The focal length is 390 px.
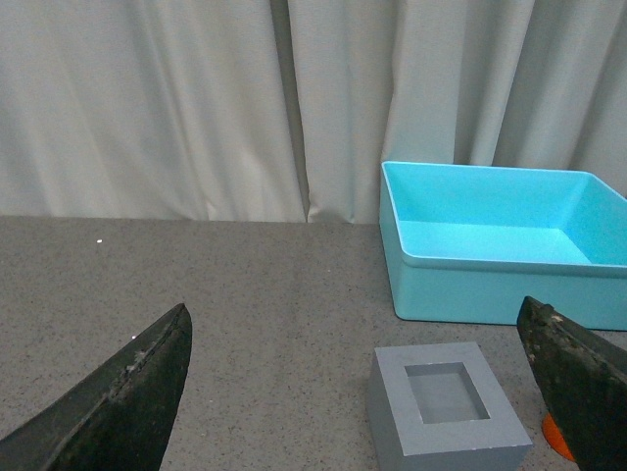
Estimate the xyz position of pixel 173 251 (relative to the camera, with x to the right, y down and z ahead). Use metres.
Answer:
(-0.202, 0.015, 0.568)

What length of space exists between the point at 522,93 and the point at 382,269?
1.065ft

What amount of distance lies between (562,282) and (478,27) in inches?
13.12

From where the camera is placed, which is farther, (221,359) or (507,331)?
(507,331)

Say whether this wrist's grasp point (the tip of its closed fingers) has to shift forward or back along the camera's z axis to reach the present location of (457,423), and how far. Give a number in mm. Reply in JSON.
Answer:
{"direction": "forward", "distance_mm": 174}

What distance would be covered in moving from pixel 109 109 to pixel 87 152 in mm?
90

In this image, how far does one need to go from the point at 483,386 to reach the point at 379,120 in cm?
39.2

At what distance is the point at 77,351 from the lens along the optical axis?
0.414 meters

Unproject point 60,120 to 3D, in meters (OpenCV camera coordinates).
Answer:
(-0.362, -0.174, 0.555)

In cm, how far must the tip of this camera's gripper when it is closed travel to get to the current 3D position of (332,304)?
38.9

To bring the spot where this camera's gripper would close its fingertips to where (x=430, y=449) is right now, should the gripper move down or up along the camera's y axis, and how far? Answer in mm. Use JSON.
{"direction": "down", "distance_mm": 121}

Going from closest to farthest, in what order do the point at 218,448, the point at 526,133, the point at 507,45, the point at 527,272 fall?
the point at 218,448 → the point at 527,272 → the point at 507,45 → the point at 526,133

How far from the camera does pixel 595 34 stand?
0.500 metres

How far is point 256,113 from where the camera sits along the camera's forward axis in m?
0.546

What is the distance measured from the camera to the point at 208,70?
1.713 feet

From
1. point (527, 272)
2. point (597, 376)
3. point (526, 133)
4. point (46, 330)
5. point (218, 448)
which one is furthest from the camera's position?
point (526, 133)

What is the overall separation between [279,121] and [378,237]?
23.1 cm

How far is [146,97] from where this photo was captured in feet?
1.761

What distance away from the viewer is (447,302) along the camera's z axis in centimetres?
44.0

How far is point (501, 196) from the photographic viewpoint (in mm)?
618

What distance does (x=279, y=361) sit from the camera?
41.1 cm

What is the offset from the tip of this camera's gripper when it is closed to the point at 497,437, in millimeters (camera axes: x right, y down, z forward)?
(117, 117, 166)

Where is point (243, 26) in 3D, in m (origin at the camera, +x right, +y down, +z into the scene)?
(-0.086, -0.267, 0.484)

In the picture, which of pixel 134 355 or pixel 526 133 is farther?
pixel 526 133

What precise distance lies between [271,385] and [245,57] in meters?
0.400

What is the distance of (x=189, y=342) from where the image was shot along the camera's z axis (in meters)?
0.096

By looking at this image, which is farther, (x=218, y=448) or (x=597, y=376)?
(x=218, y=448)
